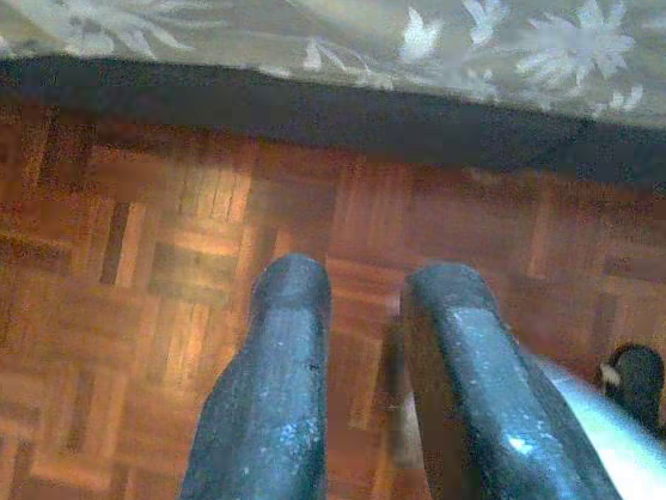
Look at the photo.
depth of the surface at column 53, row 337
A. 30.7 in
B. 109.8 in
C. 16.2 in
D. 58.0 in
A. 30.7 in

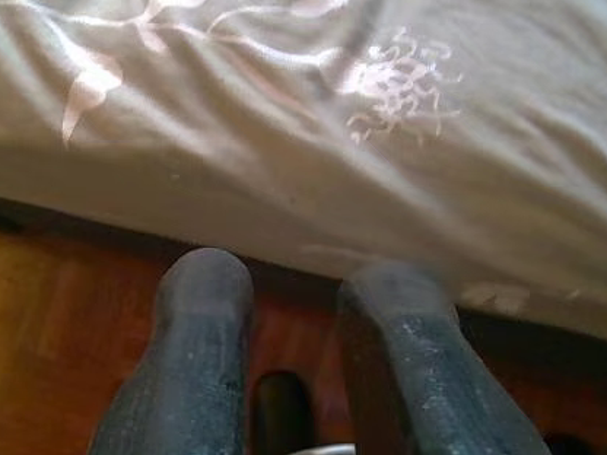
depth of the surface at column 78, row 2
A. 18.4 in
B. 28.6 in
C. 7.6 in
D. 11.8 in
D. 11.8 in

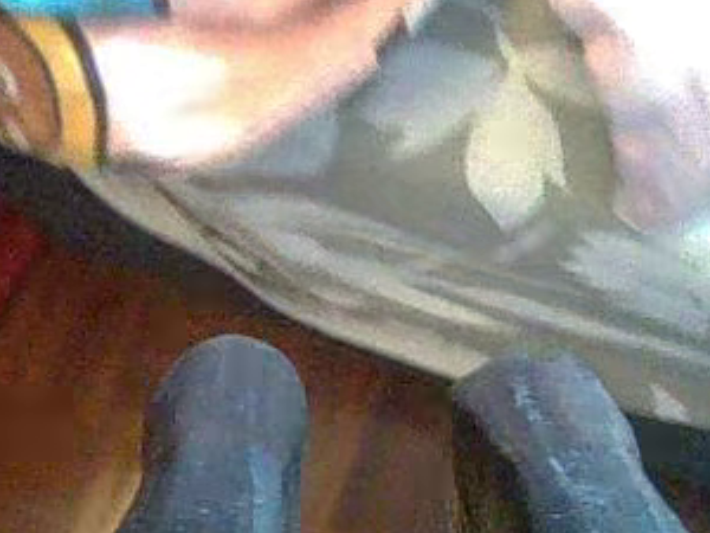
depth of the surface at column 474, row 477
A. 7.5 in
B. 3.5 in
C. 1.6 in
B. 3.5 in

